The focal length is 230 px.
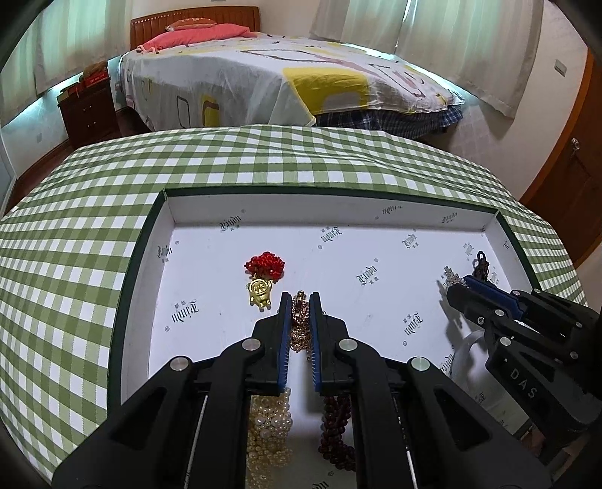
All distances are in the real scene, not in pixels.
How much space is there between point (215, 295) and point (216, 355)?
0.127 ft

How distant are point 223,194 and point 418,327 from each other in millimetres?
165

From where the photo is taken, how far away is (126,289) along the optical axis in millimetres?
97

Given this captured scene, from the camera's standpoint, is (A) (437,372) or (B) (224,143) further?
(B) (224,143)

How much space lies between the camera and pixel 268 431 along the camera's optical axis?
0.273ft

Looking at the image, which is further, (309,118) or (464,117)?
(464,117)

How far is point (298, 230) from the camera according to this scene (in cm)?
17.7

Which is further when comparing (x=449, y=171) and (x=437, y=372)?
(x=449, y=171)

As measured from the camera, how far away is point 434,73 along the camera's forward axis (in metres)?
0.995

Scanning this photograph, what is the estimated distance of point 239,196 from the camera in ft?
0.511

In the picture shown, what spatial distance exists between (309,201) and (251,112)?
11.20 inches

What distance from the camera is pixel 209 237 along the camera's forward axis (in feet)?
0.532

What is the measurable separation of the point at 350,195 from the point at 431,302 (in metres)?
0.103

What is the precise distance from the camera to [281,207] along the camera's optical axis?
0.548 ft

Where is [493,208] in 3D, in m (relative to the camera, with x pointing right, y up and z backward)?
(0.215, 0.038, -0.191)

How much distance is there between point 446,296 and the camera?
145 millimetres

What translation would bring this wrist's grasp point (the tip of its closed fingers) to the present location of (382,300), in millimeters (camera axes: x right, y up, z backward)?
(57, -5, -20)

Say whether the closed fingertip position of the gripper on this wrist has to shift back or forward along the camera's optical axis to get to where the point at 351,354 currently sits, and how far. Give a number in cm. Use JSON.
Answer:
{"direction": "back", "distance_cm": 6.1}

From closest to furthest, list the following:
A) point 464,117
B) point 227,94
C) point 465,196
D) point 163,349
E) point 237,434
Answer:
point 237,434, point 163,349, point 465,196, point 227,94, point 464,117

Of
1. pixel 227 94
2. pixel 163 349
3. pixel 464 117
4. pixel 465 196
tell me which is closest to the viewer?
pixel 163 349

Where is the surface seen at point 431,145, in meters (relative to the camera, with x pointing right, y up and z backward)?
(0.938, 0.702, -1.377)

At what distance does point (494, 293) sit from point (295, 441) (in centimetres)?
15.6

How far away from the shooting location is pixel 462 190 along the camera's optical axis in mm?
262

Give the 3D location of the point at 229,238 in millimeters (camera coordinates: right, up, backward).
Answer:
(-52, 3, -164)

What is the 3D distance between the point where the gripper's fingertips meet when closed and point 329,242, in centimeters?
6.0

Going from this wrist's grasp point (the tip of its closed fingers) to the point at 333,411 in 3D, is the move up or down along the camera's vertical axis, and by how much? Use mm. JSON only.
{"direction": "down", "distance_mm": 52}

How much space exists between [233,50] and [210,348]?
2.218 ft
